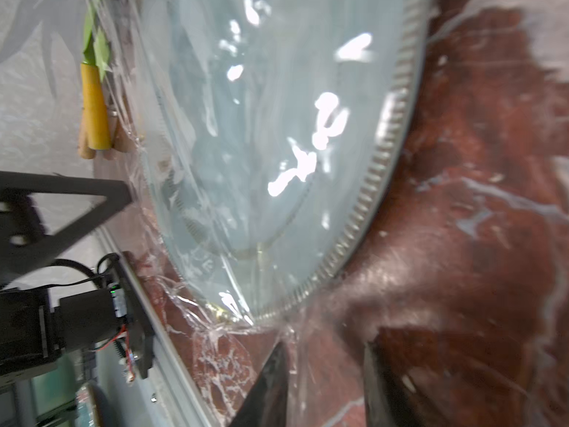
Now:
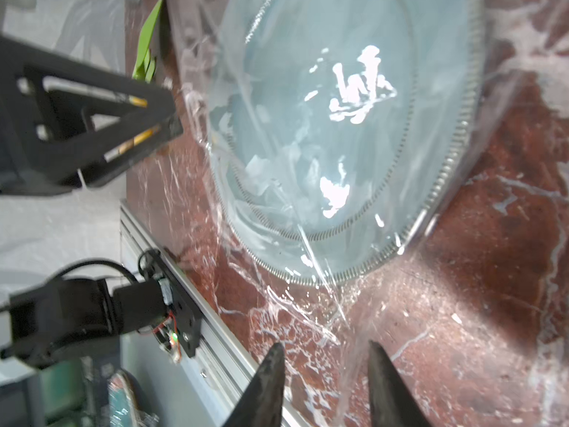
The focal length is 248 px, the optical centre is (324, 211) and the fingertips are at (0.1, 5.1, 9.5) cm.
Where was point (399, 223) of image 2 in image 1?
[328, 239]
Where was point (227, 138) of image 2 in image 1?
[160, 136]
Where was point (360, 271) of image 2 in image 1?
[291, 303]
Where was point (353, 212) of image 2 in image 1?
[278, 225]
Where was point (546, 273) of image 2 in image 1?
[535, 335]
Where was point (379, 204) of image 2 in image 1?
[305, 216]
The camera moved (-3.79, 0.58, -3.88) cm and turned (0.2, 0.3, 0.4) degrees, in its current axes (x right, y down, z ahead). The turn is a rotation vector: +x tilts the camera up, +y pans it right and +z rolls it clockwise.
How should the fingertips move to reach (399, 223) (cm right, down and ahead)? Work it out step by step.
In image 1: (328, 239)
Lens distortion: small
Without the rotation = (328, 239) rotated by (-0.2, -0.3, -0.4) degrees = (327, 240)
Shift in x = 327 - 399 = -72 px
Pixels from centre = 327 - 324 = 3 px
Depth = (focal length × move right - pixels from centre × move ahead) / shift = (248 × (-3.79) - 3 × (-3.88)) / (-72) = (-939.92 - (-11.64)) / (-72) = -928.28 / (-72) = 12.9 cm
Right of the camera = (x - centre x) × depth / focal length = (399 - 324) × 12.9 / 248 = 3.9 cm
Down from the camera = (y - centre y) × depth / focal length = (223 - 211) × 12.9 / 248 = 0.6 cm
From the fingertips = (right, down, depth) - fingertips = (3.9, 0.6, 12.9) - (0.1, 5.1, 9.5) = (3.8, -4.5, 3.4) cm
Is that point where the fingertips would close? no
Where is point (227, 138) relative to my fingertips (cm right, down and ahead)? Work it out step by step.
In image 1: (160, 136)
Lens distortion: small
Without the rotation = (160, 136) rotated by (-0.2, -0.3, -0.4) degrees = (158, 138)
Shift in x = 158 - 227 = -69 px
Pixels from centre = 158 - 324 = -166 px
Depth = (focal length × move right - pixels from centre × move ahead) / shift = (248 × (-3.79) - (-166) × (-3.88)) / (-69) = (-939.92 - 644.08) / (-69) = -1584 / (-69) = 23.0 cm
Right of the camera ≈ -8.9 cm
Down from the camera ≈ -6.3 cm
From the fingertips = (right, down, depth) - fingertips = (-8.9, -6.3, 23.0) - (0.1, 5.1, 9.5) = (-9.0, -11.4, 13.5) cm
Is that point where the fingertips would close? no
